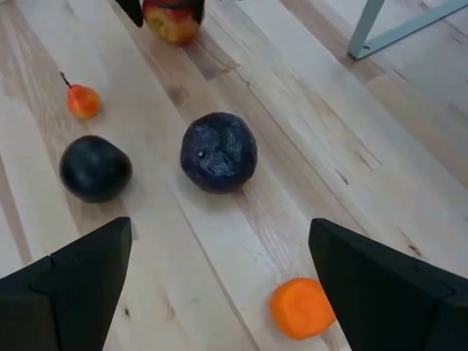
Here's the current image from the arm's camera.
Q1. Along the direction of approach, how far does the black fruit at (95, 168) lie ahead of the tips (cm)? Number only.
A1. 13.7

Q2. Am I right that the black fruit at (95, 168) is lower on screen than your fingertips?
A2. no

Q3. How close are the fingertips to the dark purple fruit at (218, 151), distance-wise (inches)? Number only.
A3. 5.3

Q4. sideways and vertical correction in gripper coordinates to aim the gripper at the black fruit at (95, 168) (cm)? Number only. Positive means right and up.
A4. (-8.7, -2.4)

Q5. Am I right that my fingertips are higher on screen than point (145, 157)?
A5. no

